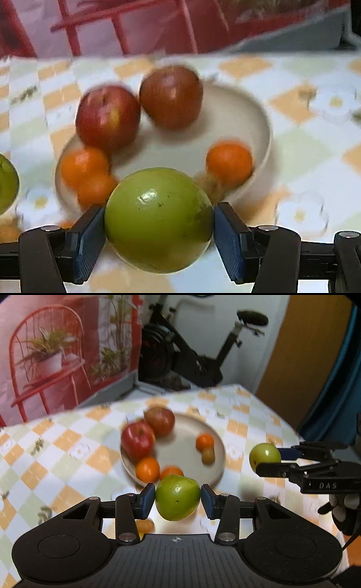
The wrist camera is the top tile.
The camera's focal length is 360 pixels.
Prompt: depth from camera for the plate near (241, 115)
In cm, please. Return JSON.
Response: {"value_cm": 34.2}

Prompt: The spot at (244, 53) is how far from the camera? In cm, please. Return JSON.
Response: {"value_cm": 112.5}

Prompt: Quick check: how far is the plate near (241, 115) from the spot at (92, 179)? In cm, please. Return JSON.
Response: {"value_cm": 14.8}

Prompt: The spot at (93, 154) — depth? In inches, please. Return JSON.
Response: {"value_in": 12.6}

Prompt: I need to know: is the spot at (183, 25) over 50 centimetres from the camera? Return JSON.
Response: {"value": true}

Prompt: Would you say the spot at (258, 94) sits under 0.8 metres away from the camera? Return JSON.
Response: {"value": true}

